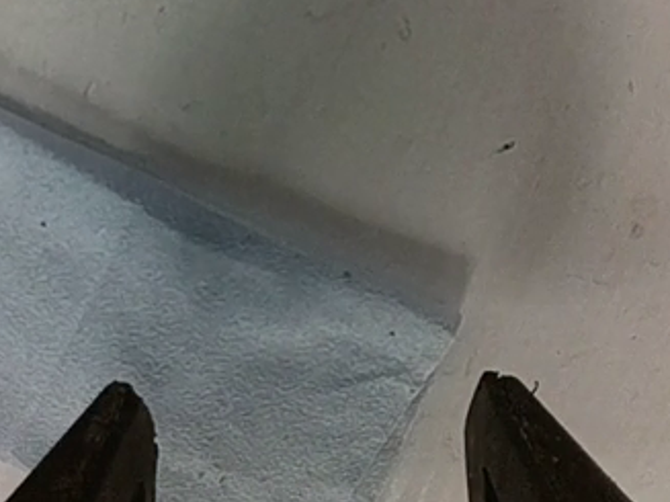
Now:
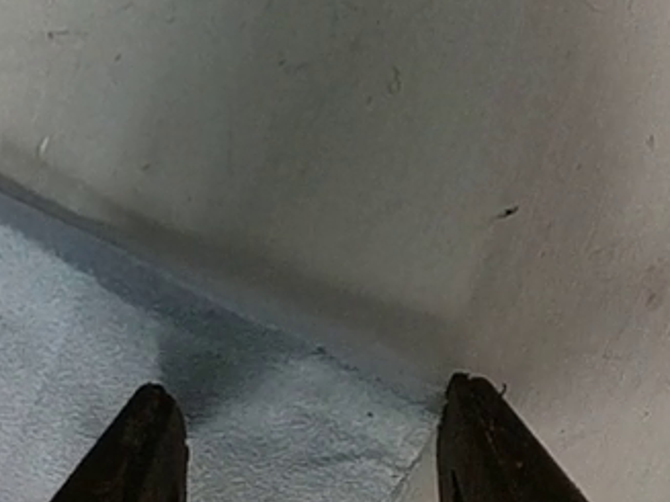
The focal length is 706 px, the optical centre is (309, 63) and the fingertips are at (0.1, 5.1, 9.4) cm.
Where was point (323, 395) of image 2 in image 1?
[347, 319]
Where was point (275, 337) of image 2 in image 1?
[305, 261]
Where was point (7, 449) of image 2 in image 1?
[45, 380]
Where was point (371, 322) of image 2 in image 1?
[390, 247]
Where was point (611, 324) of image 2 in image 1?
[599, 252]
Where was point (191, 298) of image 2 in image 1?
[229, 224]
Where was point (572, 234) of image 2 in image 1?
[563, 168]
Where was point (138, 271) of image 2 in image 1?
[181, 201]
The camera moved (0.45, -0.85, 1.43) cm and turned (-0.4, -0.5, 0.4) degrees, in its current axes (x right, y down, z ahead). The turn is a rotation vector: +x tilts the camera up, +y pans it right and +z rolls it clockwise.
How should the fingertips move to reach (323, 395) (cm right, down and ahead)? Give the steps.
Same point in image 1: (347, 319)
Lens distortion: too large to triangulate
Estimated depth ≈ 9.7 cm
Right of the camera ≈ 0.2 cm
Down from the camera ≈ 5.0 cm
Offset = (right, down, depth) - fingertips = (0.2, 5.0, 9.7) - (0.1, 5.1, 9.4) = (0.1, -0.1, 0.3) cm
Between the fingers? yes
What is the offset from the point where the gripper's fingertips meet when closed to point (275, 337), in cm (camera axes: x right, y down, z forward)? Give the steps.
Same point in image 1: (305, 261)
Lens distortion: too large to triangulate
Estimated depth ≈ 9.8 cm
Right of the camera ≈ -0.5 cm
Down from the camera ≈ 4.0 cm
Offset = (right, down, depth) - fingertips = (-0.5, 4.0, 9.8) - (0.1, 5.1, 9.4) = (-0.6, -1.1, 0.4) cm
Between the fingers? maybe
